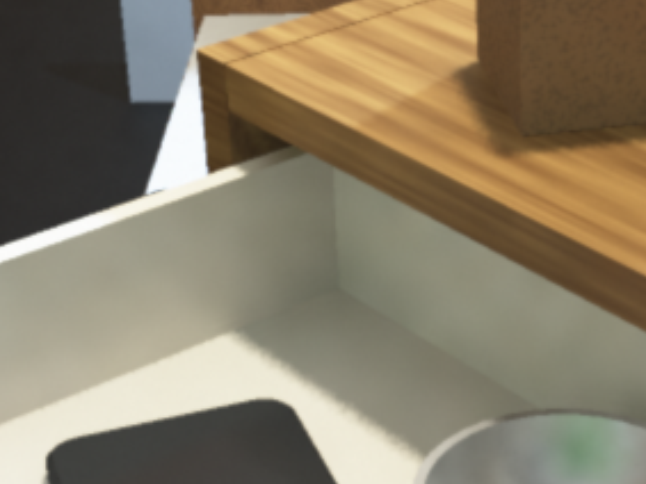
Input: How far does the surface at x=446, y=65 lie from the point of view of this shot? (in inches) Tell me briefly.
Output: Depth: 24.5 inches.
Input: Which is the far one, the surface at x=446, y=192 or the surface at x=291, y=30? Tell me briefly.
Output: The more distant is the surface at x=291, y=30.
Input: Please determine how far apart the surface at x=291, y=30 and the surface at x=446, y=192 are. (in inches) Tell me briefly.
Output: My estimate is 4.7 inches.
